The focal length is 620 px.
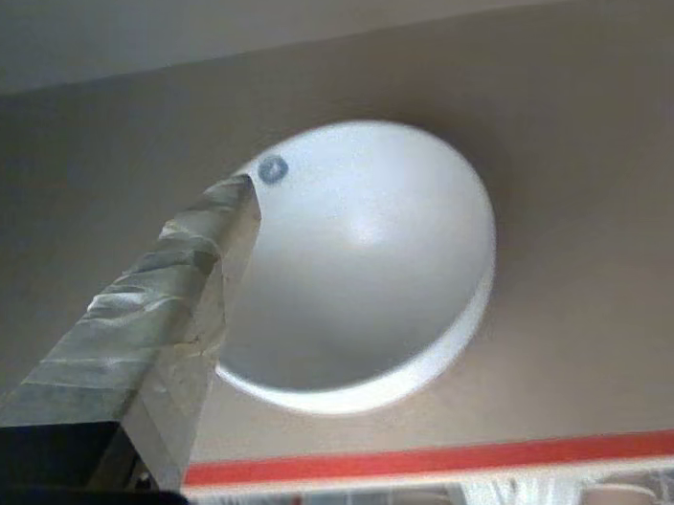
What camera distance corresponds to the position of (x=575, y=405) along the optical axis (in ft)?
0.741

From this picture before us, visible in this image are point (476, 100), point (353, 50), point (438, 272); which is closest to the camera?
point (438, 272)

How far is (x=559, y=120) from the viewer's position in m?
0.305

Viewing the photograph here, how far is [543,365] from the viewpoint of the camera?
23.8cm

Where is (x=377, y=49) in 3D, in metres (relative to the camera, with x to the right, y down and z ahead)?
(0.026, -0.126, 0.376)

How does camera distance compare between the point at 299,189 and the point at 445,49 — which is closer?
the point at 299,189

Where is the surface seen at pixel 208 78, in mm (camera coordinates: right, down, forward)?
(-80, -111, 406)

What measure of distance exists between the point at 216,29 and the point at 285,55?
46 mm

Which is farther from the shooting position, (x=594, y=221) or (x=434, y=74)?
(x=434, y=74)

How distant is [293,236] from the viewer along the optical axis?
286 millimetres

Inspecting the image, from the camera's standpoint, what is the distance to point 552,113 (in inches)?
12.15

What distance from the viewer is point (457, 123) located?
0.324m

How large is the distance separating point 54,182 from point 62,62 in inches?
3.68

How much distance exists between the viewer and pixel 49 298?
0.342 m

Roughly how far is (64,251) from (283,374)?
19.5cm

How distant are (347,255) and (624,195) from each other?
0.132 meters

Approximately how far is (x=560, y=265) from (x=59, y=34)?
34.5cm

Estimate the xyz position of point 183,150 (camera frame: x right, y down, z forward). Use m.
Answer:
(-0.088, -0.060, 0.375)

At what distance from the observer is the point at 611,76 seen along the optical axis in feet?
1.016

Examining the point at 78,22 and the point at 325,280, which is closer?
the point at 325,280

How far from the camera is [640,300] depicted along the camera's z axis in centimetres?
23.8

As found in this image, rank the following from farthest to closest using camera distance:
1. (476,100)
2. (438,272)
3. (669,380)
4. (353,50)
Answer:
1. (353,50)
2. (476,100)
3. (438,272)
4. (669,380)

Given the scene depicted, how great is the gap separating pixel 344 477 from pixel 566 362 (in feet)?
0.324
